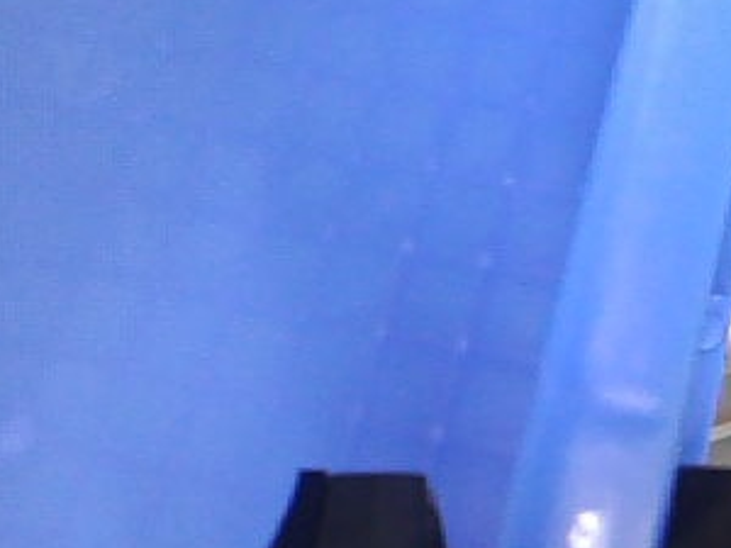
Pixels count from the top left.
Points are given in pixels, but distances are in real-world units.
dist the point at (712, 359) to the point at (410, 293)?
about 0.151m

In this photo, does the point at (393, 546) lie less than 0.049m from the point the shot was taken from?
no

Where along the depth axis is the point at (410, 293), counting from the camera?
about 0.279m

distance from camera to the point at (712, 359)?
about 0.131m

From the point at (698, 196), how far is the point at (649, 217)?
about 0.006m

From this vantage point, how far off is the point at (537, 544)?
about 0.110m

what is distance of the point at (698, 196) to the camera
about 0.123m

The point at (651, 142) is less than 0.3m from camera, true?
yes

